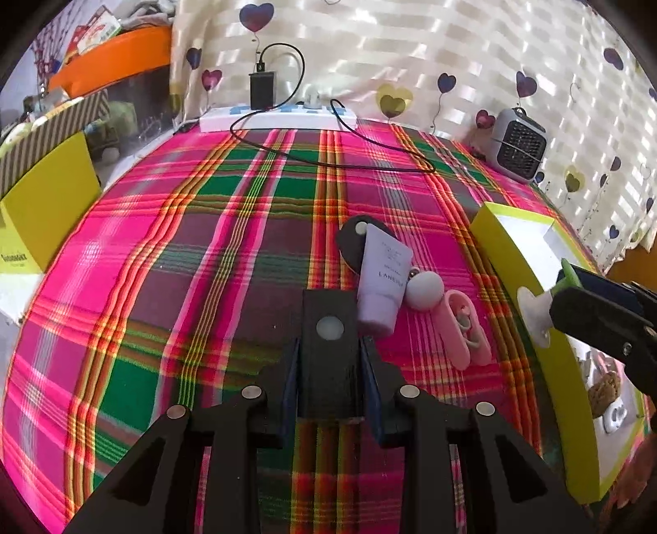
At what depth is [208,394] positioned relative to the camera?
10.6cm

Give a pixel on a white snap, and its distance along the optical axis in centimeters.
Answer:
[330,327], 11.4 centimeters

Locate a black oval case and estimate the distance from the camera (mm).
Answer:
[352,242], 155 mm

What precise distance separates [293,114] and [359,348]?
362 mm

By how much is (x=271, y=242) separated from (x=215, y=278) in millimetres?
48

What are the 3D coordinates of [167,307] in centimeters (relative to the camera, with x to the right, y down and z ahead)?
(-9.9, 1.7, 13.3)

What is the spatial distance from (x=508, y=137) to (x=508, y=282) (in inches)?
13.22

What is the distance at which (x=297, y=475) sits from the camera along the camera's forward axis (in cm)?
8.8

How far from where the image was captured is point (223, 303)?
0.14 m

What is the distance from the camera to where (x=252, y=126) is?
13.00 inches

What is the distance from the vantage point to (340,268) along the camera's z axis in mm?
167

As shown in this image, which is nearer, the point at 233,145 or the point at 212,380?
the point at 212,380

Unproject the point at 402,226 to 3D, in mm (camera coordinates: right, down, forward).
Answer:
(63, -45, 205)

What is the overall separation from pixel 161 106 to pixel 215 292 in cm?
40.9

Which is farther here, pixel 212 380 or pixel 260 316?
pixel 260 316

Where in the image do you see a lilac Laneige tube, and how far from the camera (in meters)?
[383,279], 0.134 meters

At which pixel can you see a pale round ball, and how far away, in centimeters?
(426, 288), 13.8 centimeters

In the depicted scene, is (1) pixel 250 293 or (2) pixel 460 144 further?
(2) pixel 460 144

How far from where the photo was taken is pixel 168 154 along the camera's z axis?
0.27 metres

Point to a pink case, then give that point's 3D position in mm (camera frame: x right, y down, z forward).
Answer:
(468, 332), at (83, 31, 131)

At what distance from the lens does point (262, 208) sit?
0.20 metres

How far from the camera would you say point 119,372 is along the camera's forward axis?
0.332 feet
